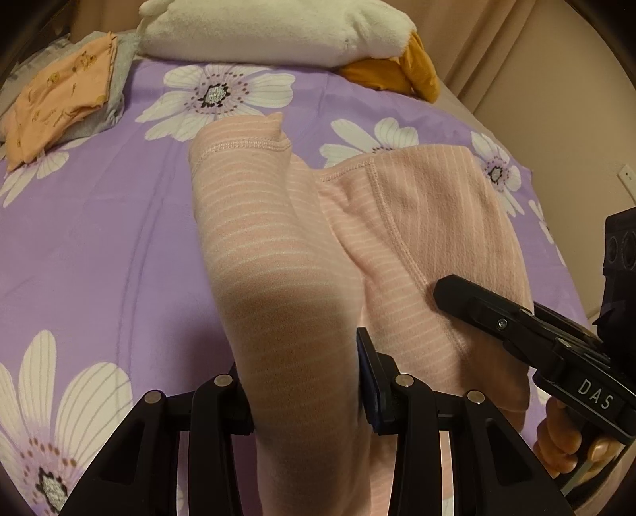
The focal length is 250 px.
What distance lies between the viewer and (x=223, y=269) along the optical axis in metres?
0.076

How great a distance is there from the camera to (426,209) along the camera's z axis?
0.127 metres

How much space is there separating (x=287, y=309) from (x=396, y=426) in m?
0.053

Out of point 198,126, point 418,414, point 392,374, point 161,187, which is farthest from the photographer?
point 198,126

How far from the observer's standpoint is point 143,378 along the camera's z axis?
112 mm

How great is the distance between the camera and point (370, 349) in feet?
0.322

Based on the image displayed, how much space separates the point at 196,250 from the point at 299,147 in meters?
0.185

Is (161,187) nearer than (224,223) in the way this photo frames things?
No

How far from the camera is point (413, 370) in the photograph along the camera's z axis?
11.6 centimetres

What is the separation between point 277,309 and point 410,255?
88 mm

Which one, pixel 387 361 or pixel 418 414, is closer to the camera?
pixel 418 414

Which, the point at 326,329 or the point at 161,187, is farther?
the point at 161,187

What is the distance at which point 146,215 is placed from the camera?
0.556ft

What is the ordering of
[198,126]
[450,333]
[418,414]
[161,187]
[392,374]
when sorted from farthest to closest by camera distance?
[198,126] → [161,187] → [450,333] → [392,374] → [418,414]

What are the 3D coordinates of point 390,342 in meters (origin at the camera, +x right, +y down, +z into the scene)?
(0.039, 0.037, 0.122)

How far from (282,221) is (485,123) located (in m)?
1.549

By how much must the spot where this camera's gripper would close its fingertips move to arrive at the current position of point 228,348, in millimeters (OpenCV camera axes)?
(-55, 13, 11)

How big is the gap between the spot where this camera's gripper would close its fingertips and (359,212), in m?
0.078

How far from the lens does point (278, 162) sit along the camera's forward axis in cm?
10.9

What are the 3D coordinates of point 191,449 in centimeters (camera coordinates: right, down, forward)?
(-3.3, 4.6, 4.5)

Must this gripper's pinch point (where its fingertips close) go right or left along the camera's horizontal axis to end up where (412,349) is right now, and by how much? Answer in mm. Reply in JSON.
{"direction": "right", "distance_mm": 51}

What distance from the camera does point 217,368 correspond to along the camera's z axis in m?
0.132

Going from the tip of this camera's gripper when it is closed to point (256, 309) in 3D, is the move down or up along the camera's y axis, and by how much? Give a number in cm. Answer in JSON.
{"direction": "up", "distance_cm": 2.3}

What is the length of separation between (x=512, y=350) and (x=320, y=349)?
0.298 ft

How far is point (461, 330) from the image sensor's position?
11.3 cm

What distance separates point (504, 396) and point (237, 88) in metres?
0.464

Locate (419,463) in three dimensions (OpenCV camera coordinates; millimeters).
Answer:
(26, 48, 43)
